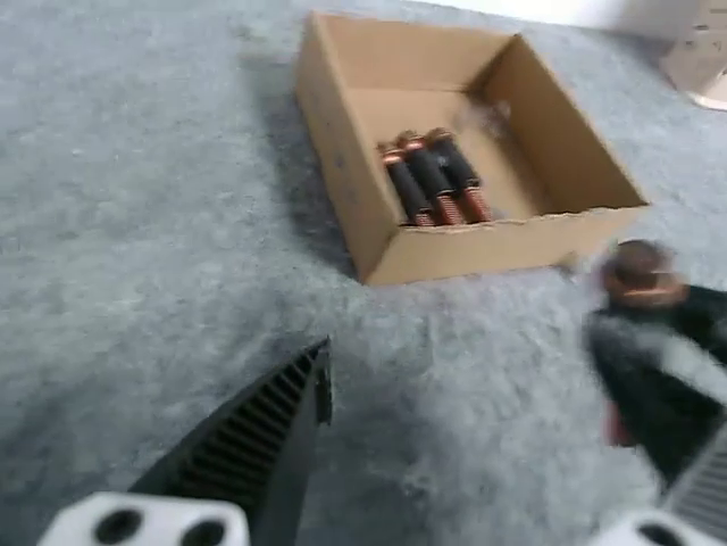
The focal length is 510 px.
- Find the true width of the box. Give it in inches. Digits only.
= 6.2
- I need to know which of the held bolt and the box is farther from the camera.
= box
